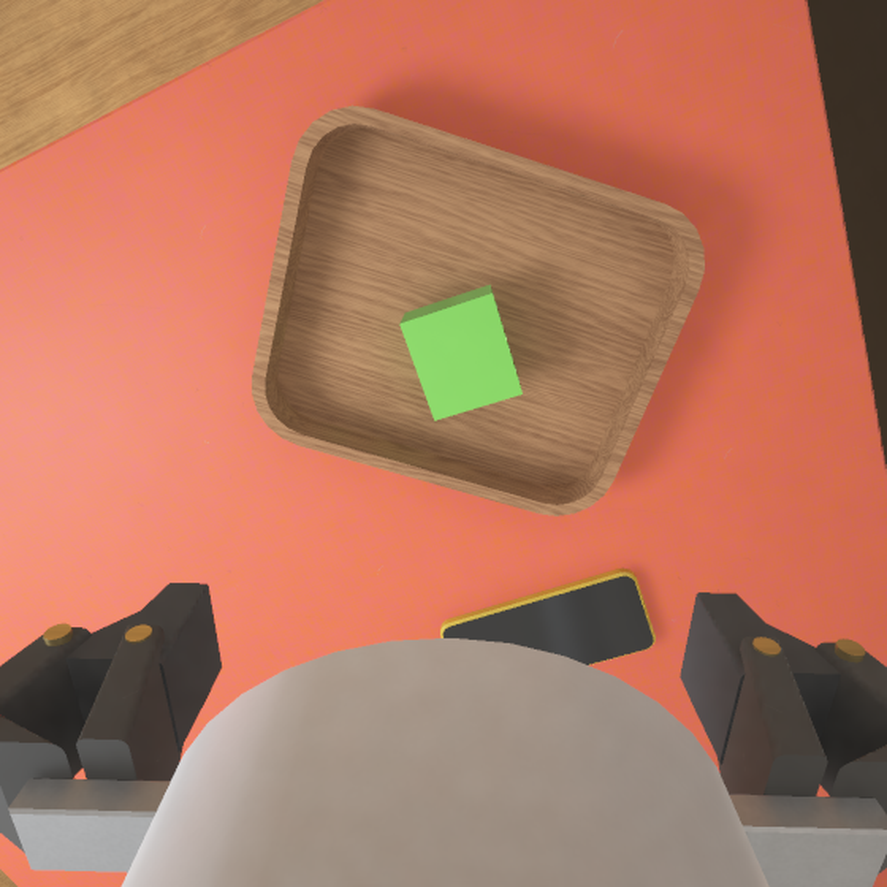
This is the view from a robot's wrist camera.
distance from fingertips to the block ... 9.2 inches.
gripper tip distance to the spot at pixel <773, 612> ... 15.8 inches.
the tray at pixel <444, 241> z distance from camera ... 14.3 inches.
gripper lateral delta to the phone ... 3.3 inches to the right.
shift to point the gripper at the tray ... 0.3 inches to the left, 2.3 inches up.
